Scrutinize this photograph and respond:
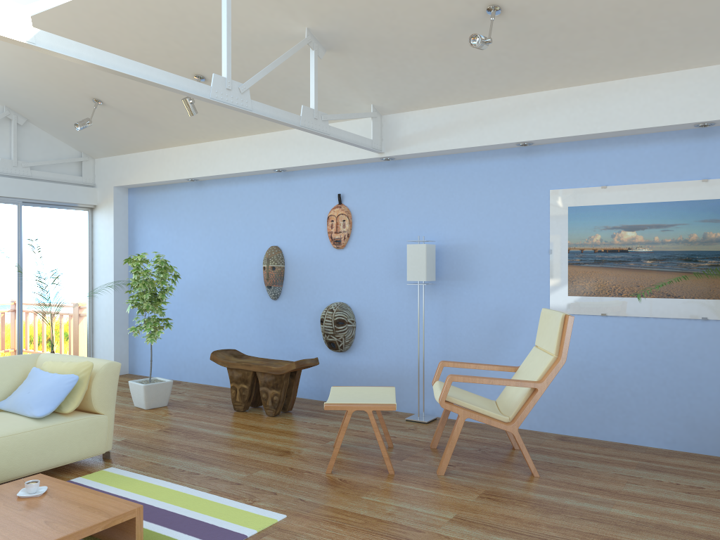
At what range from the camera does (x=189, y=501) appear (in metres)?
3.33

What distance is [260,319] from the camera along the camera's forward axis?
248 inches

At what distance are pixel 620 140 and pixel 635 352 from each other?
1.52m

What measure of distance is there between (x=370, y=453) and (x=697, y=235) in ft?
8.72

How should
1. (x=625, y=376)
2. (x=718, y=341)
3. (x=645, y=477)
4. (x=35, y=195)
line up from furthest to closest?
(x=35, y=195)
(x=625, y=376)
(x=718, y=341)
(x=645, y=477)

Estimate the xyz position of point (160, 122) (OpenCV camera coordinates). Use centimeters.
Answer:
(-198, -147, 620)

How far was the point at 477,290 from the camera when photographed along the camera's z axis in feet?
16.6

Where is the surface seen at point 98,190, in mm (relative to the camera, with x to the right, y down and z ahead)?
(-3088, -935, 7372)

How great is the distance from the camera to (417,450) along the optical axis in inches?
169

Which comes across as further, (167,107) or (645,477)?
(167,107)

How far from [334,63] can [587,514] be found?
3.49m

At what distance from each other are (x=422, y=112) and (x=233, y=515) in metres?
3.39

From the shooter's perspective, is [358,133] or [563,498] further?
[358,133]

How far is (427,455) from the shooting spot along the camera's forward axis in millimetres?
4190

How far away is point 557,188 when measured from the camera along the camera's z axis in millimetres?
4711

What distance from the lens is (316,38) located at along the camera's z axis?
4498 millimetres

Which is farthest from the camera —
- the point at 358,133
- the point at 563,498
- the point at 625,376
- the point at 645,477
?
the point at 358,133

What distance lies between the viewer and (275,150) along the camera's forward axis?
5.93m

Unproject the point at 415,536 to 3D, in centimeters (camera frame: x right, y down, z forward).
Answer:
(26, 125, 293)

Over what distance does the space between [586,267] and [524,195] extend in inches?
28.8

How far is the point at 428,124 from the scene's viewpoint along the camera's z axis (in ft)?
16.6

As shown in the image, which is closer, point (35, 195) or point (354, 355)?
point (354, 355)

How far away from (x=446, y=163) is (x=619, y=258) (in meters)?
1.58
